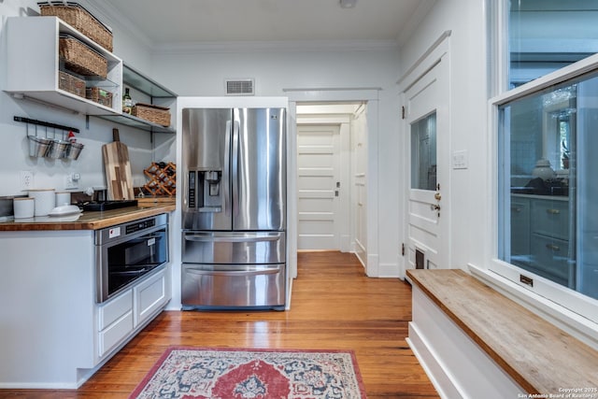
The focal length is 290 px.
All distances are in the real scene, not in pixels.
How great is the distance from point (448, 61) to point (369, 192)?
1583mm

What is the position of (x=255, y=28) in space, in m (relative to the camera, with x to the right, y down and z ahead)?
(-0.45, -1.78, 3.02)

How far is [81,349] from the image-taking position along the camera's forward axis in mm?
1590

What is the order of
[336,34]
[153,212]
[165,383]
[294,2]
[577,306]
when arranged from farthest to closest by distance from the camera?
1. [336,34]
2. [294,2]
3. [153,212]
4. [165,383]
5. [577,306]

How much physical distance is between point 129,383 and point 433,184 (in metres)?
2.64

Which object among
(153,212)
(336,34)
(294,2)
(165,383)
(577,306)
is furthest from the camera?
(336,34)

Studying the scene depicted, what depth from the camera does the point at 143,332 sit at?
2.17 meters

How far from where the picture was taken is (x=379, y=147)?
11.2ft

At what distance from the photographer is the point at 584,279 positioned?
3.78 ft

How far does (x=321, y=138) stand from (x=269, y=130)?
2.43m

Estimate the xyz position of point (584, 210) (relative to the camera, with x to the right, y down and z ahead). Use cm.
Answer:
(116, 5, 118)

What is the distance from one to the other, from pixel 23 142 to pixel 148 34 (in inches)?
76.1

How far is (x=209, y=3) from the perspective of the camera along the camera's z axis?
261 centimetres

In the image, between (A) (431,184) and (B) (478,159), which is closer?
(B) (478,159)

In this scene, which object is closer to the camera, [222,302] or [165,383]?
[165,383]

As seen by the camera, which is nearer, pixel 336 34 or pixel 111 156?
pixel 111 156

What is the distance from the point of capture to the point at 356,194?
4379 mm

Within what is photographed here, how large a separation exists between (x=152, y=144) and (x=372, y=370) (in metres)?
3.23

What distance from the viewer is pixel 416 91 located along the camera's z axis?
9.50 feet

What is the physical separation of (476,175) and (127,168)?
9.79 feet

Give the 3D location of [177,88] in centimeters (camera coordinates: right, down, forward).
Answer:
(-144, -132, 343)

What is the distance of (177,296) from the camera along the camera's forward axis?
2537 millimetres

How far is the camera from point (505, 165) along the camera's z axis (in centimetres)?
165
